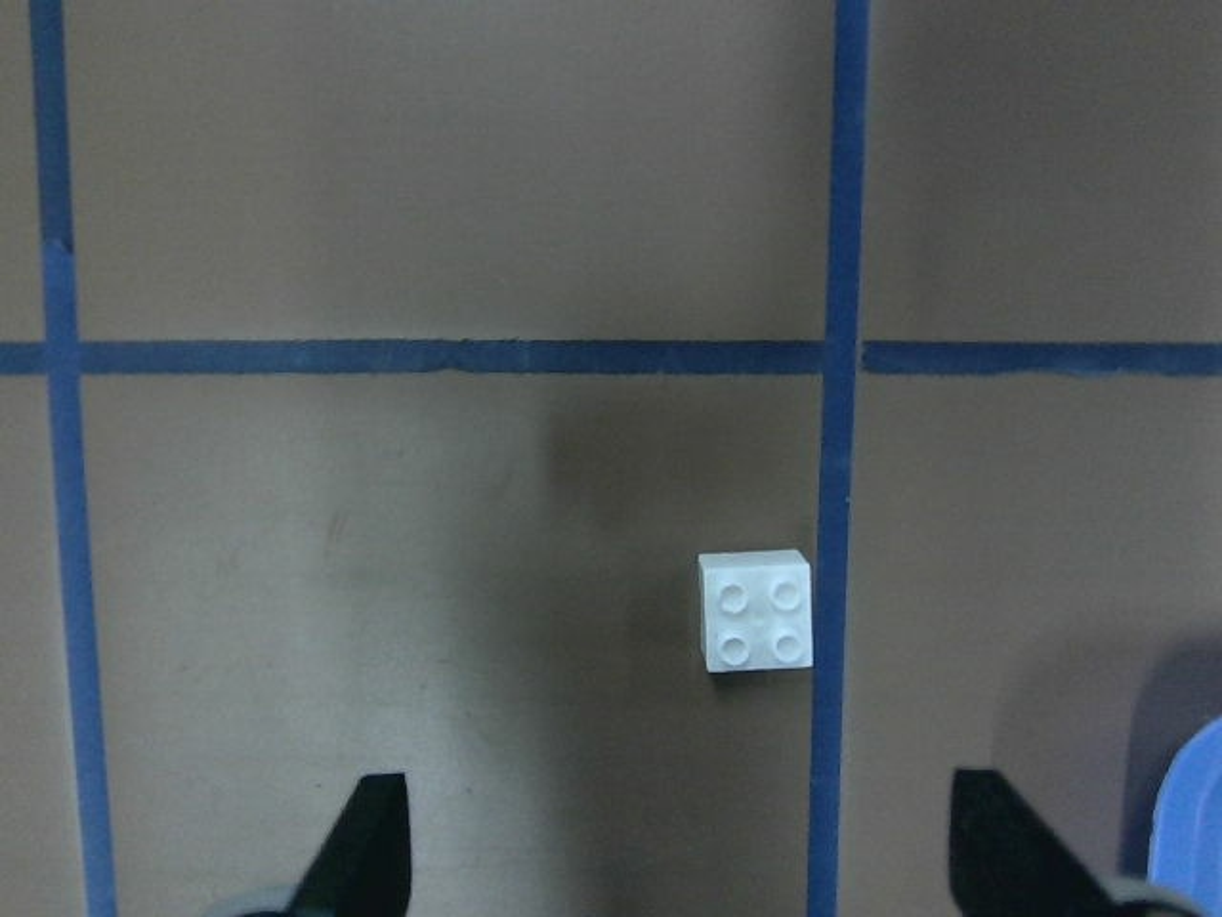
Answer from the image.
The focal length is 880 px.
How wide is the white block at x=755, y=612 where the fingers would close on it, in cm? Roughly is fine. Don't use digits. three centimetres
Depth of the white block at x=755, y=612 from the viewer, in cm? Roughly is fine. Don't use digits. twenty-four centimetres
